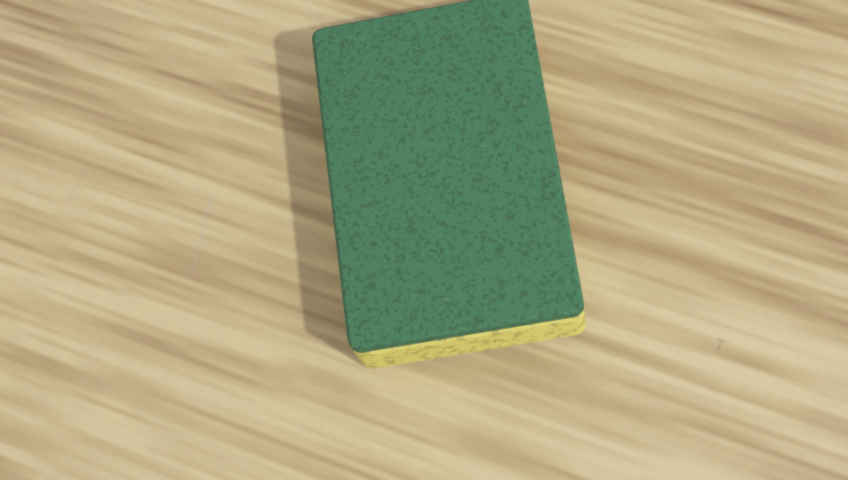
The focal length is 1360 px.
> Next, the distance between the sponge located at x=445, y=183 and point x=321, y=463. Measure in cm. Use a full sentence.
The sponge located at x=445, y=183 and point x=321, y=463 sit about 8.6 cm from each other.
> How far does point x=316, y=42 lie from the point of view of this shot? Measure in cm. Use a full sentence.
Along the camera's viewing axis, point x=316, y=42 is 40.2 cm out.
> Checking: how far is the sponge located at x=445, y=183 from my camera right now? Measure in cm. Use a full sentence.
In camera coordinates, the sponge located at x=445, y=183 has a depth of 38.1 cm.
